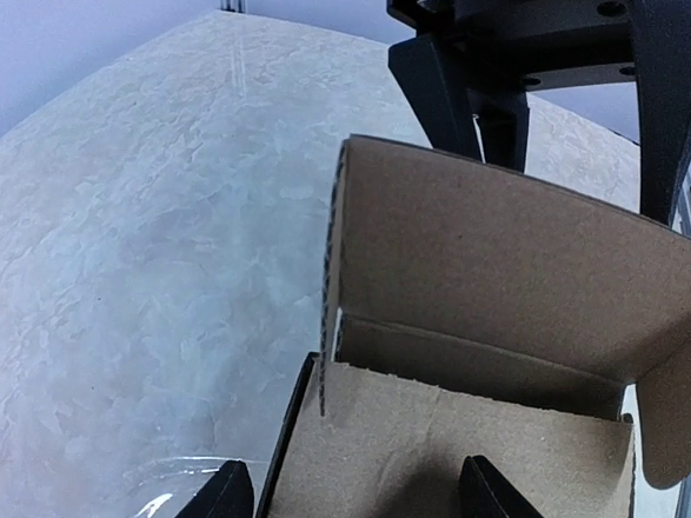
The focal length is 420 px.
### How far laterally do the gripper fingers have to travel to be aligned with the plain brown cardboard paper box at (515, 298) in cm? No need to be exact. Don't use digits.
Right: four centimetres

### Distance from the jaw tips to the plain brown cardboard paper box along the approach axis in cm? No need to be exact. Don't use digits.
Three centimetres

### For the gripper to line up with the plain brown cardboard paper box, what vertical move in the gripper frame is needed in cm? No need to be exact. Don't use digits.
Up: four centimetres

